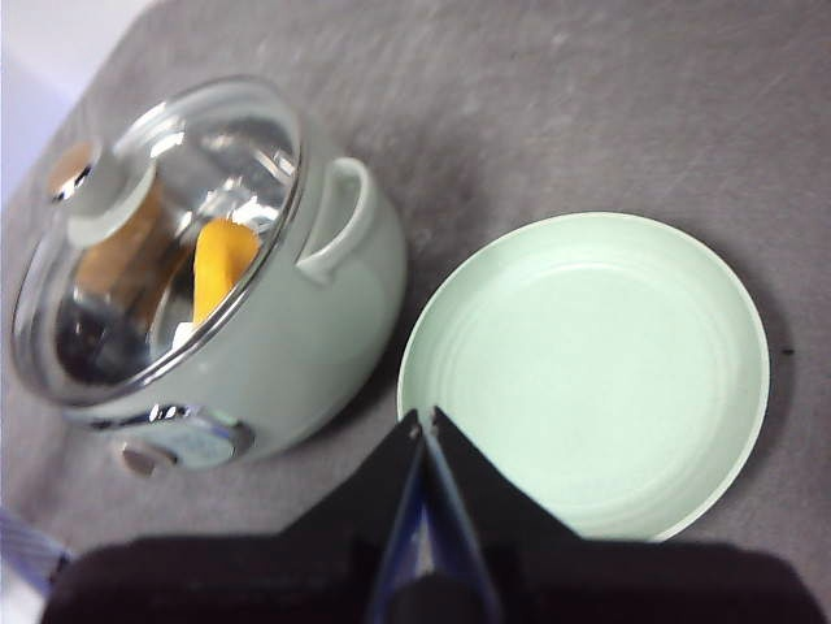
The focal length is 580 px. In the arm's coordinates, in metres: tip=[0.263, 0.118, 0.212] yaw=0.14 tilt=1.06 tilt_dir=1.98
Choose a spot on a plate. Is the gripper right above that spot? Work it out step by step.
Plate: pixel (592, 347)
Spot straight below the gripper: (599, 589)
Error right in the picture ≈ 0.020 m
Error up in the picture ≈ 0.124 m
Picture right, in the arm's axes = (cos(yaw), sin(yaw)) = (cos(0.14), sin(0.14)) = (0.990, 0.140)
Picture up, in the arm's axes = (-sin(yaw), cos(yaw)) = (-0.140, 0.990)
Move = error right · picture right + error up · picture up = 0.020 · (0.990, 0.140) + 0.124 · (-0.140, 0.990) = (0.002, 0.126) m
New position = tip + move = (0.263, 0.118) + (0.002, 0.126) = (0.265, 0.244) m
Distance to move = √(0.002² + 0.126²) = 0.126 m
Lined up (within 0.02 m)? 0.126 ≥ 0.02, so no
